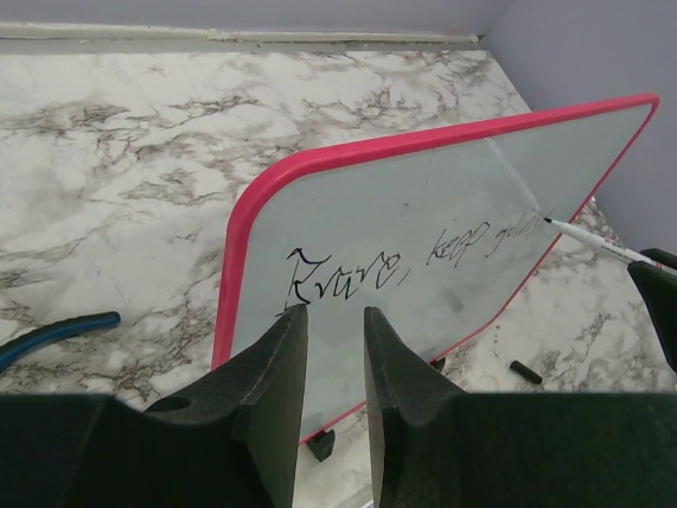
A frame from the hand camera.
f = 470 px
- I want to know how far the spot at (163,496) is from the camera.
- about 0.048 metres
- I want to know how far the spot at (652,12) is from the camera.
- about 0.672 metres
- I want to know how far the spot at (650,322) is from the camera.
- about 0.682 metres
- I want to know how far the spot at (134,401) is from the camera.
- about 0.347 metres
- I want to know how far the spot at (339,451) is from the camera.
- about 0.395 metres
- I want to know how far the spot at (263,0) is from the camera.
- about 0.566 metres
